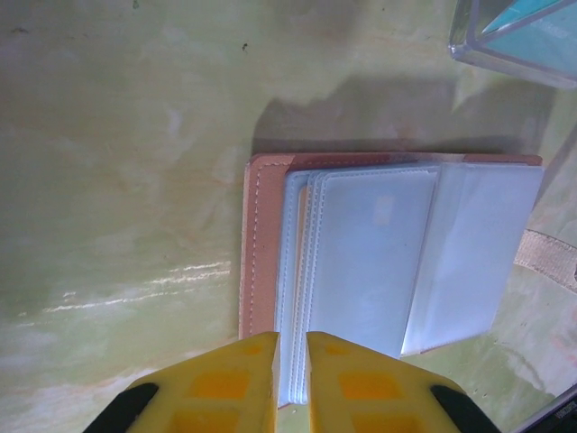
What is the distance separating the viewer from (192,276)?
0.370 ft

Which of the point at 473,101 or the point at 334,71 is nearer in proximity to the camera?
the point at 334,71

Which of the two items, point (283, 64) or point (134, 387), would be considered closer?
point (134, 387)

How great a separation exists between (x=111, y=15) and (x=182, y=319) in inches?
3.45

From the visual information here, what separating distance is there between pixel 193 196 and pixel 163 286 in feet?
0.10

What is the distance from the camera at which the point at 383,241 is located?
0.13 metres

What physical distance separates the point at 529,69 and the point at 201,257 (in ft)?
0.56

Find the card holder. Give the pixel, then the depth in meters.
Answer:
(361,262), 0.130 meters

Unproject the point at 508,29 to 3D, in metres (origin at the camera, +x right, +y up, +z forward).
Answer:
(0.082, 0.070, 0.131)

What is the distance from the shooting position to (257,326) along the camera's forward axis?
125mm

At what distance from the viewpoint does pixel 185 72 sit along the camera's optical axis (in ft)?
0.30

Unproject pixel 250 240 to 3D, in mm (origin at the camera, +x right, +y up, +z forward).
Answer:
(-12, -8, 114)

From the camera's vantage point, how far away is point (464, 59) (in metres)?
0.14

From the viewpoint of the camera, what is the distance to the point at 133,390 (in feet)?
0.21

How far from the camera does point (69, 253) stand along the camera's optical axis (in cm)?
9.2

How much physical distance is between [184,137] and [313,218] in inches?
1.83

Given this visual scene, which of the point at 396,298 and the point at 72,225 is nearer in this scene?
the point at 72,225

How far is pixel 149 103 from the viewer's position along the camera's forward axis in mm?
91
